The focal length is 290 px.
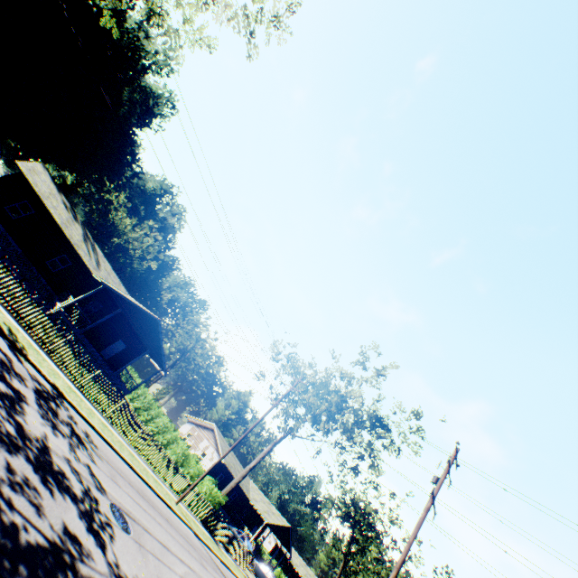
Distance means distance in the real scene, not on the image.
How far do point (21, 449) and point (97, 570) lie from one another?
3.05 metres

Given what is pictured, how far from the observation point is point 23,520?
16.4ft

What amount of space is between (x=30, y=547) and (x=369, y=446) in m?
27.6

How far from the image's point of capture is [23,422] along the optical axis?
289 inches

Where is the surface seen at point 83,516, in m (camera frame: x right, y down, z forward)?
(-4.93, 5.45, 6.93)

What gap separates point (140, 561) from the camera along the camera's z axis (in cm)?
813

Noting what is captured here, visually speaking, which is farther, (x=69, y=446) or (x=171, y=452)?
(x=171, y=452)

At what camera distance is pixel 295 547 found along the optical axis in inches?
3027

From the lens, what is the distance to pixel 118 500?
980 centimetres

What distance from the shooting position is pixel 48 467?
698cm

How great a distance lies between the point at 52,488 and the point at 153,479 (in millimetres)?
12443

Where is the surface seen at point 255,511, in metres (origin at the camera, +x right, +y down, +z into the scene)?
(-5.35, 35.17, 45.66)

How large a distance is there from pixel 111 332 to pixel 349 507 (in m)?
47.2

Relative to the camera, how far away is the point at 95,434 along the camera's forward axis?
12.6m

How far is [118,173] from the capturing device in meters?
59.0

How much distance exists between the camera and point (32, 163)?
82.5 ft

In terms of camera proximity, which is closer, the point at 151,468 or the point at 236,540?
the point at 151,468

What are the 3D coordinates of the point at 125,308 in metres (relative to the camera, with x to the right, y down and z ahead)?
(-14.70, 1.75, 26.06)

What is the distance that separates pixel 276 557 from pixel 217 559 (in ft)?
173

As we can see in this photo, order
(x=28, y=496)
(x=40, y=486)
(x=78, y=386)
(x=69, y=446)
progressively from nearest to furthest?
(x=28, y=496)
(x=40, y=486)
(x=69, y=446)
(x=78, y=386)

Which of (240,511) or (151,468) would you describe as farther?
(240,511)

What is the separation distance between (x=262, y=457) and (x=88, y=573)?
25.4 meters

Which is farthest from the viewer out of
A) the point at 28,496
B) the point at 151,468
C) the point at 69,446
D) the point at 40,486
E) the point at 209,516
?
the point at 209,516
